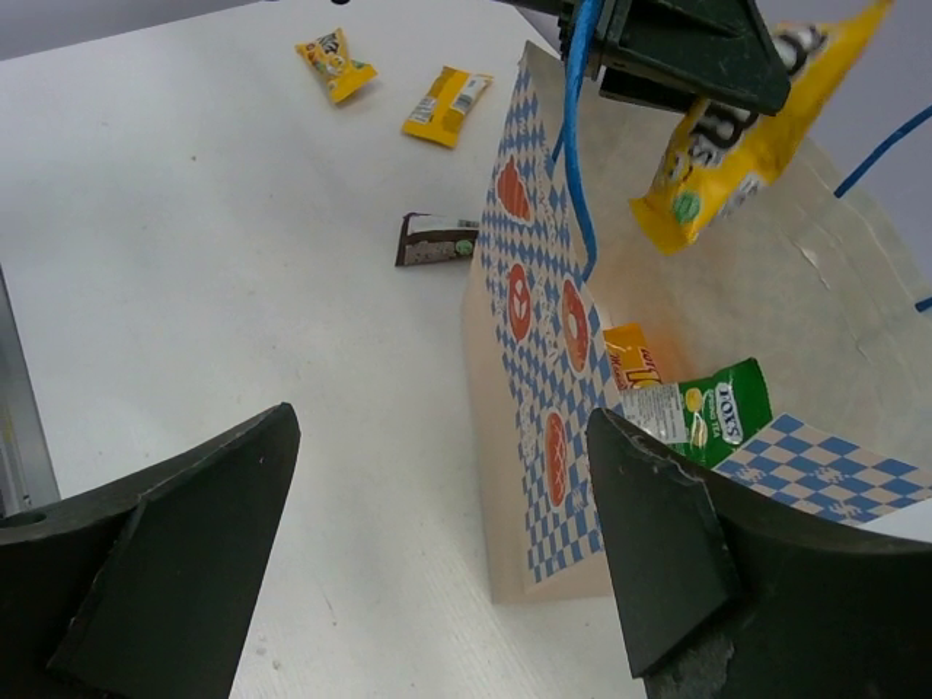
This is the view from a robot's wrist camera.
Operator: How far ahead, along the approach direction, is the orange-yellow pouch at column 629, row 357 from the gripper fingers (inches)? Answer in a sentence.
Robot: The orange-yellow pouch at column 629, row 357 lies ahead of the gripper tips, along the gripper axis, by 8.8 inches.
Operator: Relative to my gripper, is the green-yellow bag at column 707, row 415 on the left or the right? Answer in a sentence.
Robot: The green-yellow bag at column 707, row 415 lies to the gripper's right.
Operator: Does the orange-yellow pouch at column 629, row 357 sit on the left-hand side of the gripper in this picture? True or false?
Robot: false
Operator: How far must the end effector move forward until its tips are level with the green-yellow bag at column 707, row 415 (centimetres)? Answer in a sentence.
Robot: The green-yellow bag at column 707, row 415 lies ahead of the gripper tips, along the gripper axis, by 14.6 centimetres.
